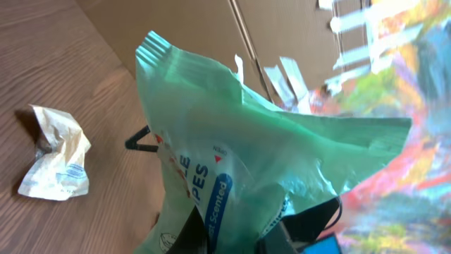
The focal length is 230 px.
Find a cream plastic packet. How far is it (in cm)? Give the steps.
Position in the image: (55, 180)
Edges: (51, 199), (65, 112)
Apparent size = √((65 − 51)² + (199 − 112)²) = 88 px
Real size ≈ 15.8 cm
Distance = focal length × real size ÷ apparent size = 230 × 15.8 ÷ 88 = 41.3 cm
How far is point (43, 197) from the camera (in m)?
0.375
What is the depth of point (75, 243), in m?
0.422
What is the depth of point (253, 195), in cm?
6.7
